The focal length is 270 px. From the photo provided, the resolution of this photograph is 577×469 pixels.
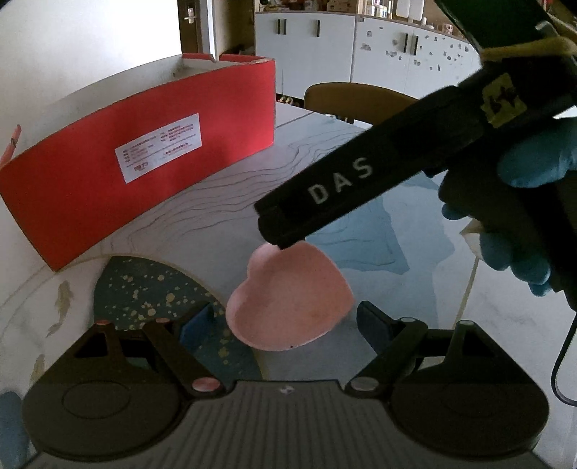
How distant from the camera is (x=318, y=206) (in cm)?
8.7

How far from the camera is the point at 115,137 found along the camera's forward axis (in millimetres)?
158

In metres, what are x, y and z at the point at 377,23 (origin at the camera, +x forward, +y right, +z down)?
(1.232, 0.587, -1.378)

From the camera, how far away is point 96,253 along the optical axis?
0.187 meters

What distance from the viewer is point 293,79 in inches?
76.32

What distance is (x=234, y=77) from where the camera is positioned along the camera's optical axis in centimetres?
20.3

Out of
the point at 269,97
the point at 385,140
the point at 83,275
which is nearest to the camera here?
the point at 385,140

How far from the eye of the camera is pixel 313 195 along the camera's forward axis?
86 mm

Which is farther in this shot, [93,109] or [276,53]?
[276,53]

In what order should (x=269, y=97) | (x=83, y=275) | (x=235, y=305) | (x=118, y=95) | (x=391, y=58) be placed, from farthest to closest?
(x=391, y=58) > (x=118, y=95) > (x=269, y=97) > (x=83, y=275) > (x=235, y=305)

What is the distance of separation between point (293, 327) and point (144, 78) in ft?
1.256

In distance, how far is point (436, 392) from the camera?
1.81 inches

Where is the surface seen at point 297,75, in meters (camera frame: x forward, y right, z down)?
(1.880, 0.097, -1.318)

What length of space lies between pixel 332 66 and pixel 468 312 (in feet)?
6.540

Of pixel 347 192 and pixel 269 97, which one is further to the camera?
pixel 269 97

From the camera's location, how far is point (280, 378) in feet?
0.430

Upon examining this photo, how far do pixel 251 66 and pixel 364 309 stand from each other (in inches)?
8.66

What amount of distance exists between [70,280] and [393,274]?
0.826ft

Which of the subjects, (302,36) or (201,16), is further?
(201,16)

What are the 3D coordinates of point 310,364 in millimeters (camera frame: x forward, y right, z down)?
(137, 14, 69)

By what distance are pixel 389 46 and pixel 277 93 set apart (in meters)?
1.131

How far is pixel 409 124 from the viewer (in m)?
0.067

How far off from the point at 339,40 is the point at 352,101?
5.055ft
